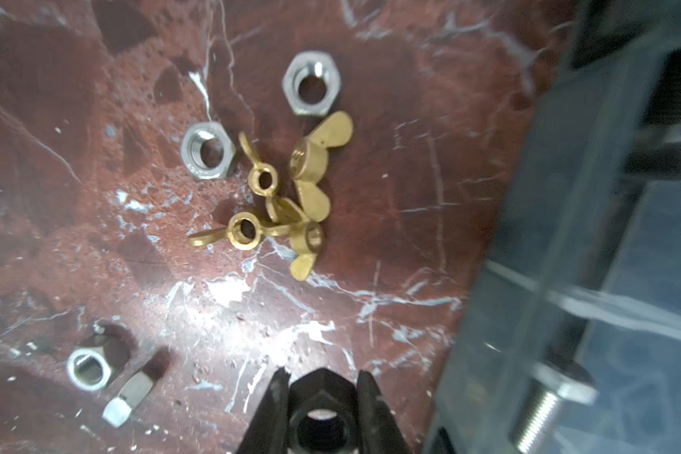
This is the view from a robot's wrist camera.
the large grey hex nut at (311, 63) real width ... 2.6 cm
the black nut at (322, 396) camera distance ... 8.5 cm
depth to the large grey hex nut at (311, 63) ... 11.7 cm
